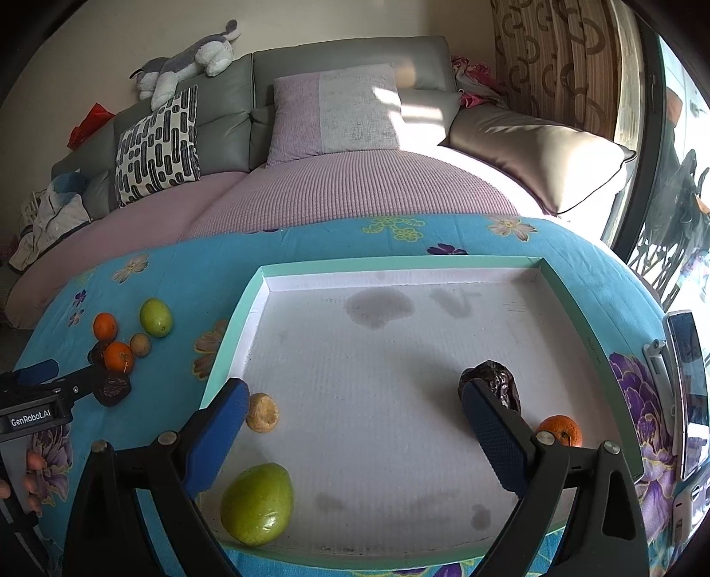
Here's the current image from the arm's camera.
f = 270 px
### camera distance: pixel (327, 368) less than pixel (227, 155)? True or false?
true

### Please estimate how far pixel (227, 155) lies from pixel (406, 173). Roughly is fine.
70 cm

### Check whether the distance from the camera to pixel (546, 320) is below 12 cm. True or false?
false

### What's the distance to pixel (406, 173) from the camera position? Roughly is fine.
48 cm

### What depth does the camera see pixel (557, 424) at? Roughly is fine.
12 cm

